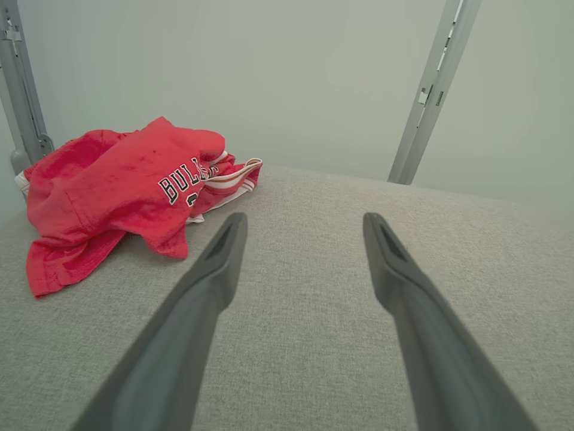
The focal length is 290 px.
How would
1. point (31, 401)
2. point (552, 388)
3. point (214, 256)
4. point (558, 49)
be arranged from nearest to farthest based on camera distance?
point (214, 256) → point (31, 401) → point (552, 388) → point (558, 49)

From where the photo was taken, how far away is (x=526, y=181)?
2.625 feet

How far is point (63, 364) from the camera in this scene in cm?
19.9

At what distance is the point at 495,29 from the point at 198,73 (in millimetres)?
696

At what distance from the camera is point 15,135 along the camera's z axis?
2.176ft

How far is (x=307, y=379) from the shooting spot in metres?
0.211

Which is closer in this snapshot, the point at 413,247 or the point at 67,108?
the point at 413,247

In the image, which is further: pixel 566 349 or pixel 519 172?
pixel 519 172

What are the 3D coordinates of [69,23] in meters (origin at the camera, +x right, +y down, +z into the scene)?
(-0.508, -0.448, 0.648)

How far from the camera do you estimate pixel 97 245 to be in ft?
0.892

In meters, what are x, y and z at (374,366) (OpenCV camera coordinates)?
(0.066, 0.115, 0.222)

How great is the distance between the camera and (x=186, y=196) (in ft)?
0.906

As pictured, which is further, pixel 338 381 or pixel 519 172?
pixel 519 172

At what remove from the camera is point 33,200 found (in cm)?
29.5

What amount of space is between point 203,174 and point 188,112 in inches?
21.21

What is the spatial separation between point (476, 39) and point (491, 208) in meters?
0.429

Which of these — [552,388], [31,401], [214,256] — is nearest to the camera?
[214,256]

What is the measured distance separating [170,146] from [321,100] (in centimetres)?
51.6

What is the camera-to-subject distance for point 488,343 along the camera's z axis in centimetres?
24.7

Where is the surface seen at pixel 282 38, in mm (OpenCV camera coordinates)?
(-10, -407, 651)

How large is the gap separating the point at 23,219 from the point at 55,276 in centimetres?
13.7

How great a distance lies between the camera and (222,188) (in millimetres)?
329

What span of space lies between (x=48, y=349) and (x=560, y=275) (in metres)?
0.512
